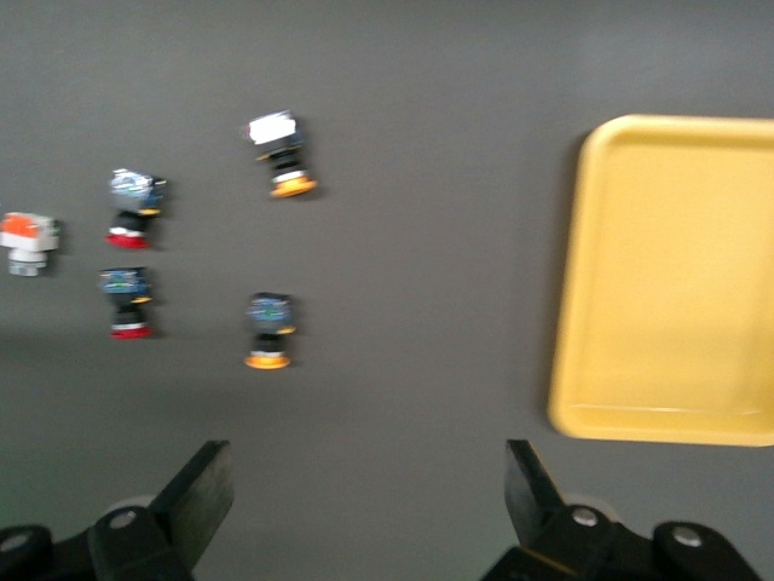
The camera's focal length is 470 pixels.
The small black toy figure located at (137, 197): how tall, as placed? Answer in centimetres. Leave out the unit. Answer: 2.8
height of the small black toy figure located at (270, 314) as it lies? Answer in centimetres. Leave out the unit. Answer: 2.9
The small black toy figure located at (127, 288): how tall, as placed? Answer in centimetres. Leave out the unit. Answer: 2.7
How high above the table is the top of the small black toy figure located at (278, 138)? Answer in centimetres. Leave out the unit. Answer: 2.6
